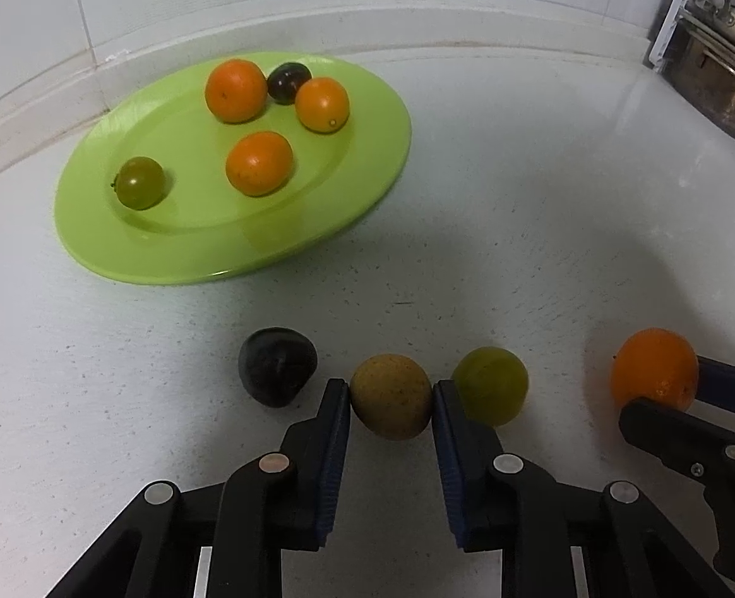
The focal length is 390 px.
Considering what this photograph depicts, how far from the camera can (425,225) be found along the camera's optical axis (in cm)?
18.6

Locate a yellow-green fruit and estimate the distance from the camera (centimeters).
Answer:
(490,386), 12.2 centimeters

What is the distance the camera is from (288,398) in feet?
0.419

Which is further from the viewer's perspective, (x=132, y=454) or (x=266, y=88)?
(x=266, y=88)

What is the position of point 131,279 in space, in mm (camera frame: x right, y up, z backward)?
(-100, 8, -142)

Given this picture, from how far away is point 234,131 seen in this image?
21.7 centimetres

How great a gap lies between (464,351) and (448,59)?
0.285 meters

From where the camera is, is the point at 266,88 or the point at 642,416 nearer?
the point at 642,416

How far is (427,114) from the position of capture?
24.3cm

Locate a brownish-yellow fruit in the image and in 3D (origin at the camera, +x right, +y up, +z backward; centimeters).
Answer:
[389, 411], at (0.6, -3.2, -10.8)

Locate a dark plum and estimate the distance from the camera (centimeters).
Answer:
(288, 82), 21.8 centimeters

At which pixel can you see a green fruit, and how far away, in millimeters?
(141, 183), 167 millimeters

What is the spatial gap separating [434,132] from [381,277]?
0.121 metres

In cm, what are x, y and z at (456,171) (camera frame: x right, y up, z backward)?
(5.1, 7.3, -21.1)

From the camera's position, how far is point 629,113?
0.955 ft

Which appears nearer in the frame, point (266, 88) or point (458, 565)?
point (458, 565)

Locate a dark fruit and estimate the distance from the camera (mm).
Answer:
[276, 365], 124 mm

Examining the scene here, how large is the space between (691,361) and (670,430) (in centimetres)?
3.6

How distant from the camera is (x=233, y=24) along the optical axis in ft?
0.795

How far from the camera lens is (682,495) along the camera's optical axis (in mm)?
114

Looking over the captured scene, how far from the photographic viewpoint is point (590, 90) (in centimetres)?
30.6

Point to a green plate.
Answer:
(331, 217)

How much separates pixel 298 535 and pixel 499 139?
24.8 centimetres
